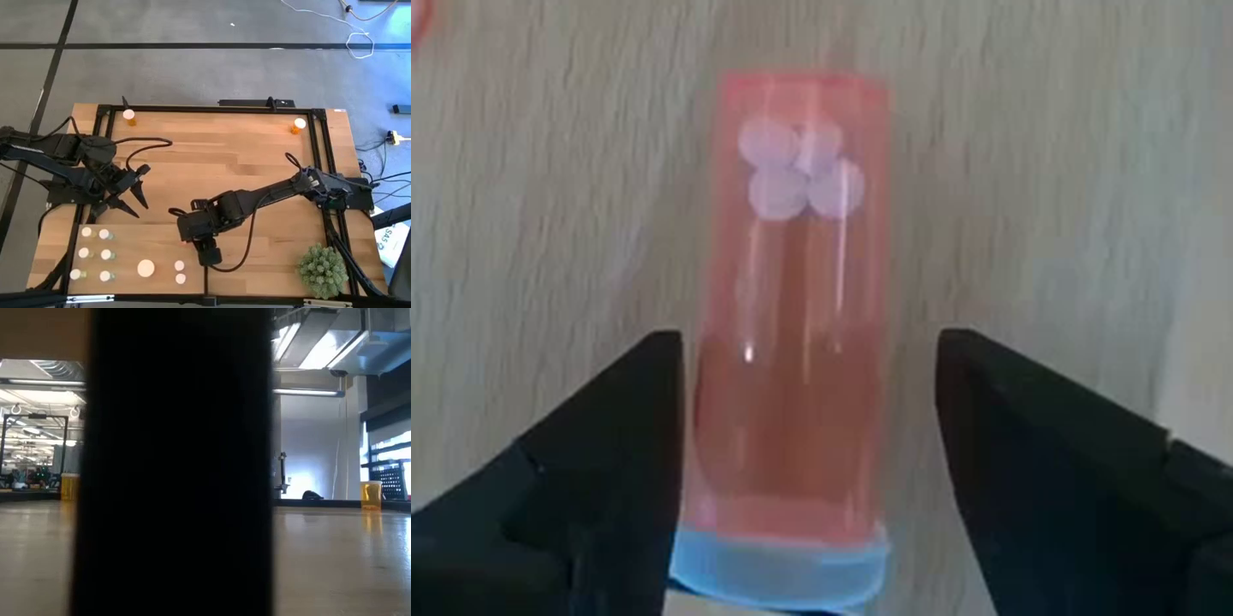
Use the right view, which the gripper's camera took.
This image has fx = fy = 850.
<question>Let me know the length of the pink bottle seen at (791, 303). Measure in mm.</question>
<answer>67 mm</answer>
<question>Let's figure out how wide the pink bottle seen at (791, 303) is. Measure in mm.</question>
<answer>24 mm</answer>
